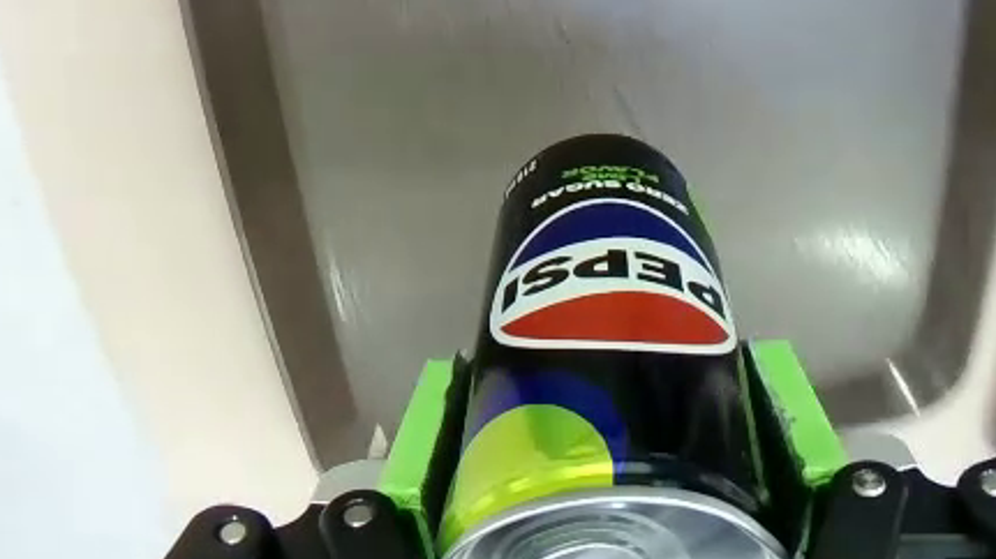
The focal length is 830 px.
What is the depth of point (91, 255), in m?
0.290
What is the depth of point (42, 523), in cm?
35.8
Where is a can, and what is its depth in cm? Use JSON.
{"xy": [604, 541], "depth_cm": 9.5}
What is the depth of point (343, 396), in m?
0.328
